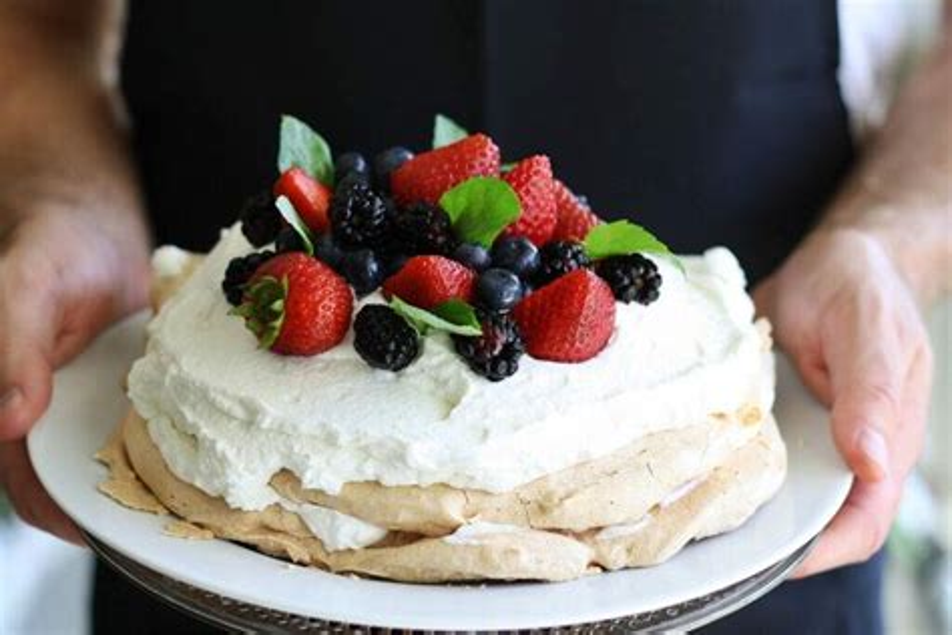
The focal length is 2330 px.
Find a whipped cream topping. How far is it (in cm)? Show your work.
Location: (436, 396)
Opposite edges: (141, 414), (768, 366)
Span in the image = √((768 − 141)² + (414 − 366)²) = 629 px
Physical span ≈ 21.7 cm
Distance = focal length × physical span ÷ span in the image = 2330 × 21.7 ÷ 629 = 80.4 cm
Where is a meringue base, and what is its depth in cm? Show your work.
Location: (479, 551)
Opposite edges: (105, 491), (780, 485)
Span in the image = √((780 − 105)² + (491 − 485)²) = 675 px
Physical span ≈ 23.0 cm
Distance = focal length × physical span ÷ span in the image = 2330 × 23.0 ÷ 675 = 79.4 cm
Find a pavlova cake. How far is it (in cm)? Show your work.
Location: (448, 376)
Opposite edges: (141, 358), (768, 394)
Span in the image = √((768 − 141)² + (394 − 358)²) = 628 px
Physical span ≈ 21.9 cm
Distance = focal length × physical span ÷ span in the image = 2330 × 21.9 ÷ 628 = 81.3 cm
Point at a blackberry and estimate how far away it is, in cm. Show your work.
Location: (493, 348)
Opposite edges: (470, 366), (517, 328)
Span in the image = √((517 − 470)² + (366 − 328)²) = 60 px
Physical span ≈ 2.1 cm
Distance = focal length × physical span ÷ span in the image = 2330 × 2.1 ÷ 60 = 81.5 cm
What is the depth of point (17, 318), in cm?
92.0
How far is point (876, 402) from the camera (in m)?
0.875
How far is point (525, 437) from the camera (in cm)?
78.8
